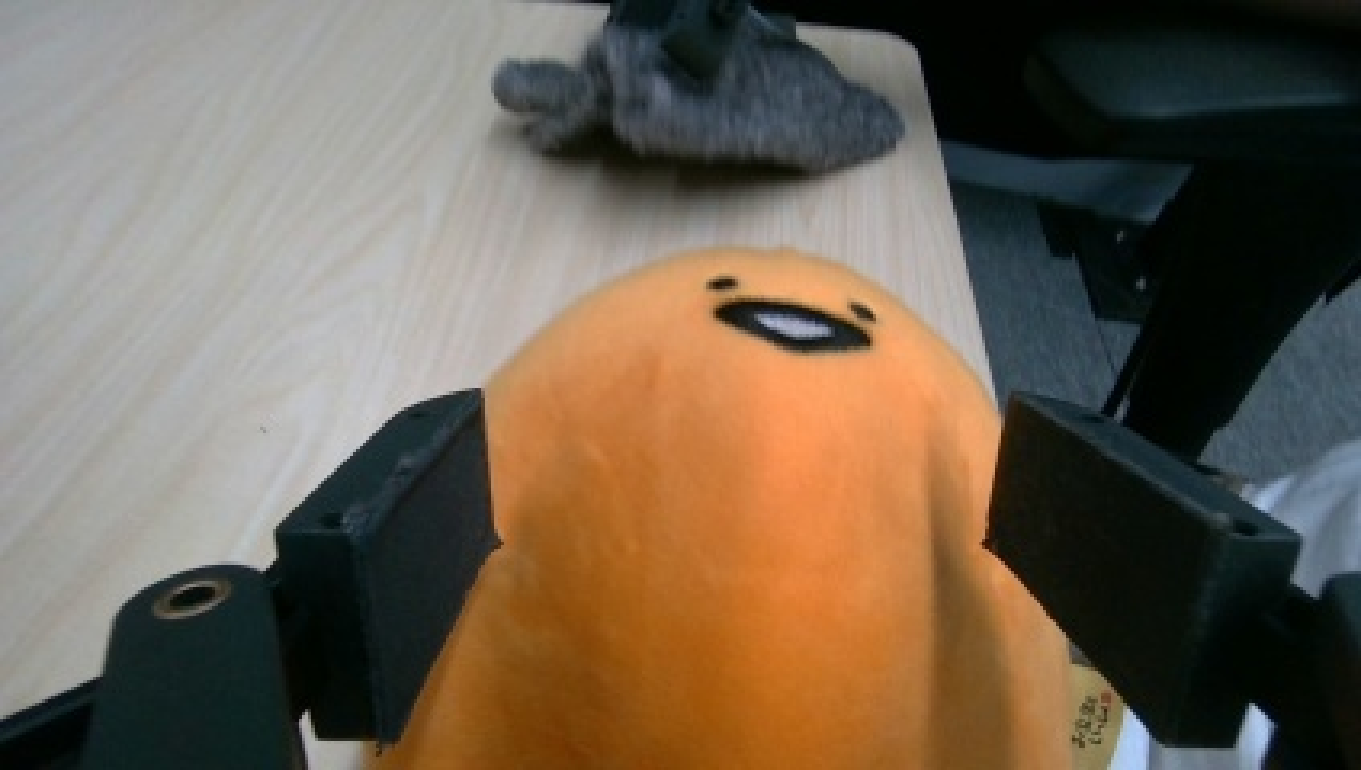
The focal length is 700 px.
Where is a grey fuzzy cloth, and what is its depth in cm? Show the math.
Pixel: (778, 113)
Edges: (499, 69), (883, 101)
Span in the image = √((883 − 499)² + (101 − 69)²) = 385 px
Actual span ≈ 18.0 cm
Distance = focal length × actual span ÷ span in the image = 700 × 18.0 ÷ 385 = 32.7 cm
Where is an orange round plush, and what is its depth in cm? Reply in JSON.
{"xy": [749, 607], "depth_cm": 8.8}
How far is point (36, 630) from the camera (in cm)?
17.8
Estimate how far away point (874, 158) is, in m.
0.334
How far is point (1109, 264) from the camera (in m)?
1.298
